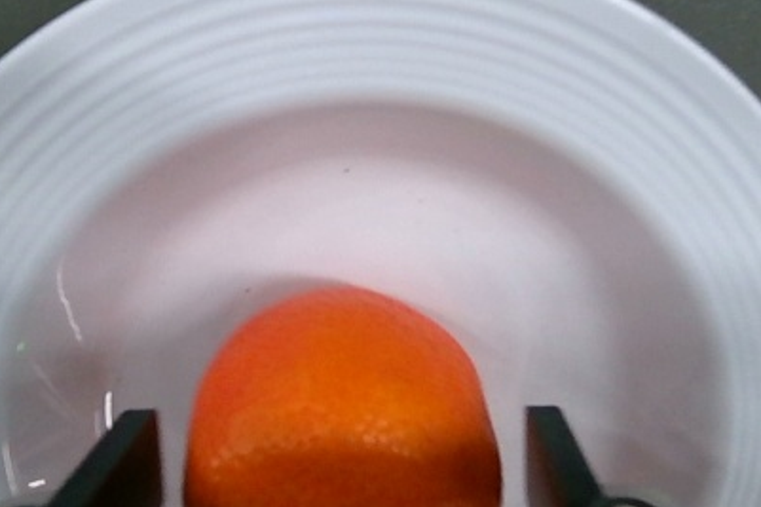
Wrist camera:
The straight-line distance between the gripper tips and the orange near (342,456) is 4 centimeters.
